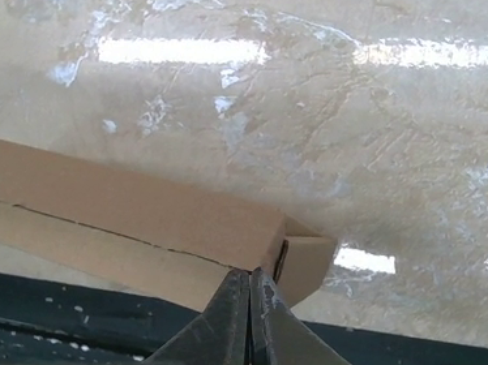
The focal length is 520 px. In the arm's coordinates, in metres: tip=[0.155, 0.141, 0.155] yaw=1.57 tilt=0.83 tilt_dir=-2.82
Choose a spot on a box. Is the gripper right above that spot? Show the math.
Box: pixel (161, 237)
Going straight down, the gripper lands at: (337, 228)
Error right in the image ≈ -0.035 m
Error up in the image ≈ 0.010 m
Image right, in the arm's axes = (cos(yaw), sin(yaw)) = (cos(1.57), sin(1.57)) = (0.001, 1.000)
Image up, in the arm's axes = (-sin(yaw), cos(yaw)) = (-1.000, 0.001)
Move = error right × image right + error up × image up = -0.035 × (0.001, 1.000) + 0.010 × (-1.000, 0.001) = (-0.010, -0.035) m
New position = tip + move = (0.155, 0.141) + (-0.010, -0.035) = (0.145, 0.106) m
Distance to move = √((-0.010)² + (-0.035)²) = 0.036 m
Lined up (within 0.02 m)? 0.036 ≥ 0.02, so no
